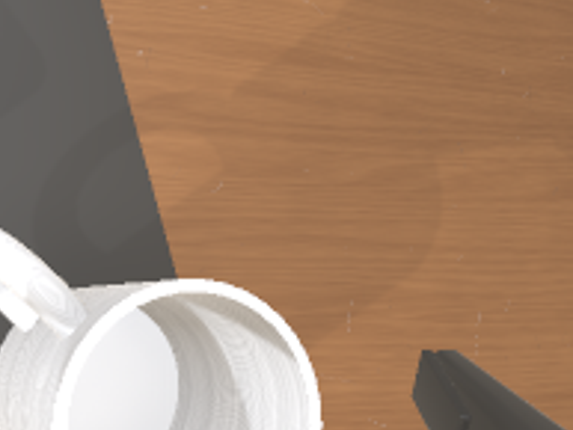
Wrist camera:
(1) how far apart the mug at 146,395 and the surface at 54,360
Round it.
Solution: 9 cm.
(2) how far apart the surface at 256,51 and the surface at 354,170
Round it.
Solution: 6 cm.
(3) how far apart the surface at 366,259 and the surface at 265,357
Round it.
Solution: 12 cm.
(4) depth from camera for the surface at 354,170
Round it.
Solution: 30 cm.
